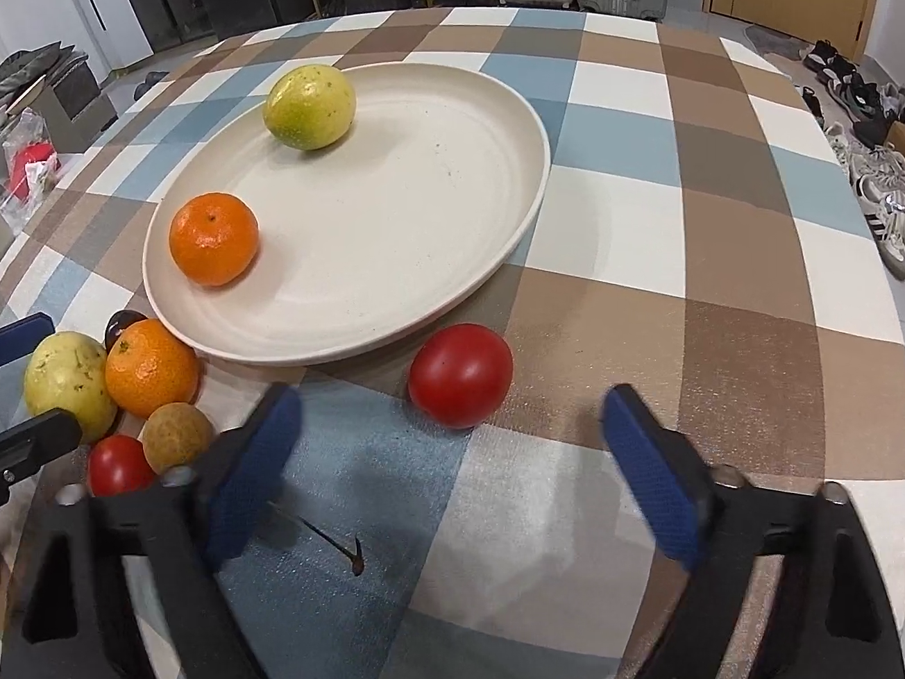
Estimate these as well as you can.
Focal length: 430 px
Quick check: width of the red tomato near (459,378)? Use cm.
About 2.8 centimetres.
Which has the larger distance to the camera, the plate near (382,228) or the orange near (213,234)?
The plate.
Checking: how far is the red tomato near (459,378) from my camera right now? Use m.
About 0.115 metres.
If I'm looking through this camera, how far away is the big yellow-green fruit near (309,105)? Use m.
About 0.196 metres.
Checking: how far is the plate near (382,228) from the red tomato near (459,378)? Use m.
About 0.091 metres.
